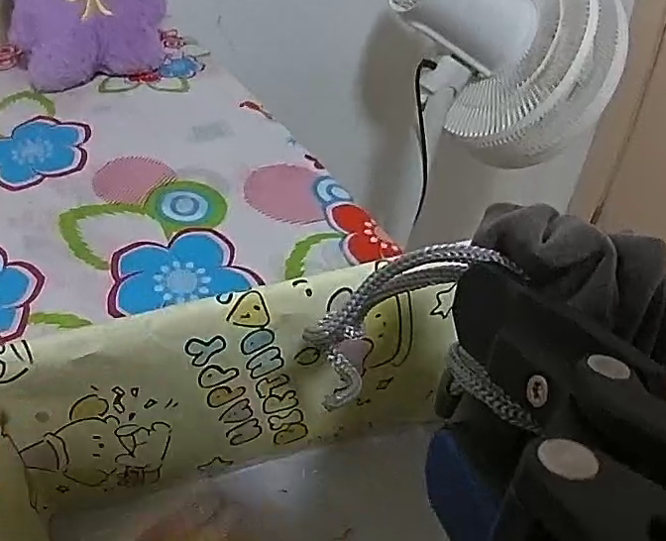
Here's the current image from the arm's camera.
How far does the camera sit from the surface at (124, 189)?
35.9 centimetres

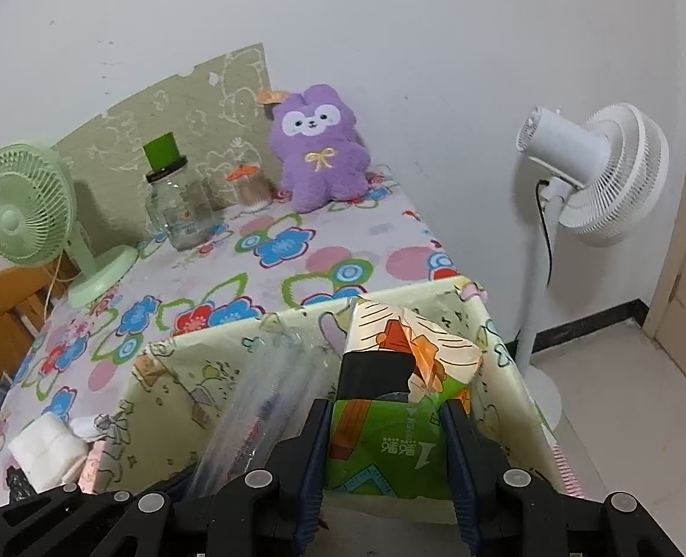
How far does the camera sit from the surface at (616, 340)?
98.4 centimetres

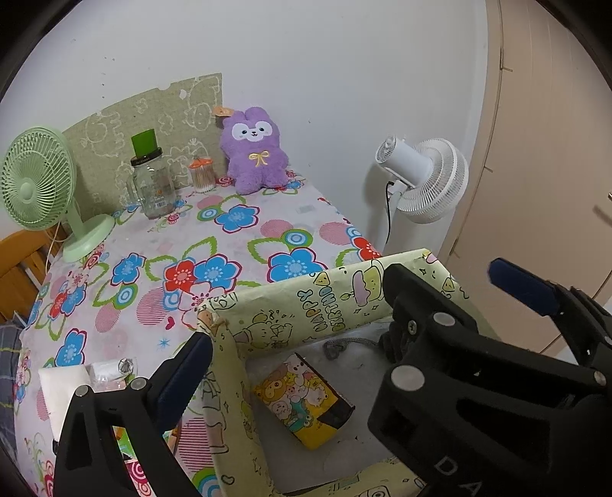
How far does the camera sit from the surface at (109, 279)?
29.4 centimetres

